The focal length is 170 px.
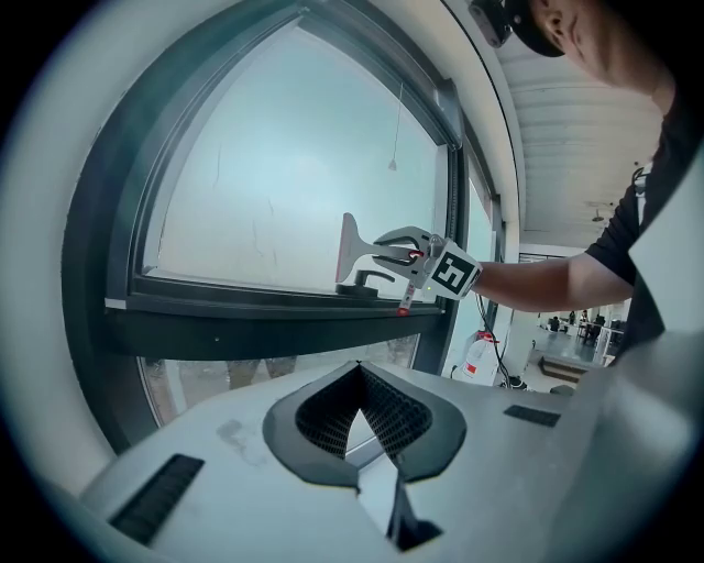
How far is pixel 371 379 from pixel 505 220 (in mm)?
3907

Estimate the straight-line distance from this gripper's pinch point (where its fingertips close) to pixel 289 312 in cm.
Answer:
17.1

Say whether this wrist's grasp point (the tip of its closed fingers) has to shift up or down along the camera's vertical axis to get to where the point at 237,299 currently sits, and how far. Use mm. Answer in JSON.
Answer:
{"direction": "up", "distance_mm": 27}

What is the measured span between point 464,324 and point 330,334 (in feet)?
4.538

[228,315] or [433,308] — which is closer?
[228,315]

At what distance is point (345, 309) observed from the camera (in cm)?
31.6

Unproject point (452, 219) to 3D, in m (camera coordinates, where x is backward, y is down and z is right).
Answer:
(-0.608, -0.255, 0.404)

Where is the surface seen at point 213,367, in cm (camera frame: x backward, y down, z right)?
(-23.2, 16.1, -26.0)

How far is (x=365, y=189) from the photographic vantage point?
1.280 ft

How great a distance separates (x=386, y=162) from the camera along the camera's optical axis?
1.386ft

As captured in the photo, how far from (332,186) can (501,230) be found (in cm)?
259.6

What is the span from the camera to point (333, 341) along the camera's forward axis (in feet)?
1.016

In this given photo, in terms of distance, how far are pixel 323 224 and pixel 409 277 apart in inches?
8.11

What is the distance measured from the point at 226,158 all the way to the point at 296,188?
0.140 m

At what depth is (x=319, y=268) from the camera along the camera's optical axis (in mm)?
343

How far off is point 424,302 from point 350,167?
0.483m

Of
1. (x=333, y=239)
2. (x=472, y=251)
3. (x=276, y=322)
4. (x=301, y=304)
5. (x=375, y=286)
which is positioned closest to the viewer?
(x=276, y=322)

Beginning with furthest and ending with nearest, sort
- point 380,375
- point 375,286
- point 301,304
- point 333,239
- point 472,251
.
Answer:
1. point 472,251
2. point 375,286
3. point 333,239
4. point 301,304
5. point 380,375

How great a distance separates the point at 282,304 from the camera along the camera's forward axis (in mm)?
243

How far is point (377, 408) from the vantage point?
0.277ft

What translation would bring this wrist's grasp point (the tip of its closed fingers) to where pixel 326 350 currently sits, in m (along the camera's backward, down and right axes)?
(-0.191, 0.079, -0.063)

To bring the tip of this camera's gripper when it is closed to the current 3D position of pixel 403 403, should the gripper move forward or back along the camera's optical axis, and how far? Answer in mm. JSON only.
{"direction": "back", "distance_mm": 41}

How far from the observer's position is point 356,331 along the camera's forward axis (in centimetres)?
34.4

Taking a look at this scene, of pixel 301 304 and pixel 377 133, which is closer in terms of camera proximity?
pixel 301 304

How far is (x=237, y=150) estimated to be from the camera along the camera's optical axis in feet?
0.688

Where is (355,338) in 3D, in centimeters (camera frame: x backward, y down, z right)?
(-34.5, 12.3, 0.2)
